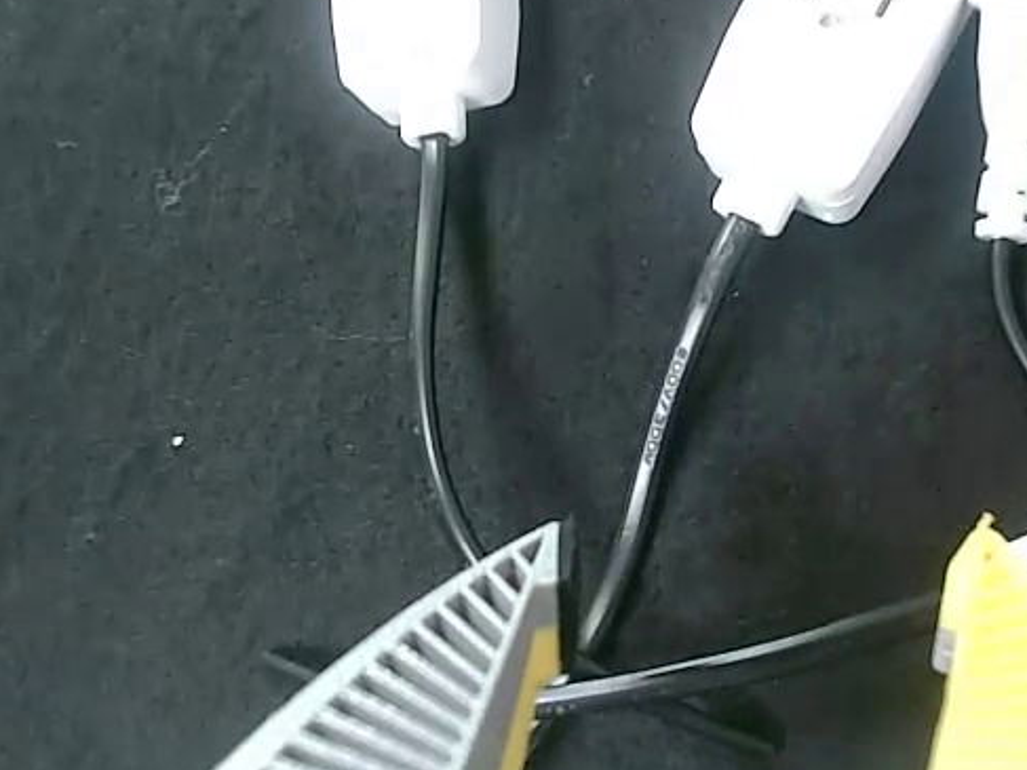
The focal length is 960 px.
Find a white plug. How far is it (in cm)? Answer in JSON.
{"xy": [850, 17], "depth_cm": 14.3}
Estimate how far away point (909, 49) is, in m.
0.14
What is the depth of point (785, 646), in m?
0.15
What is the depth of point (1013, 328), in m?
0.14
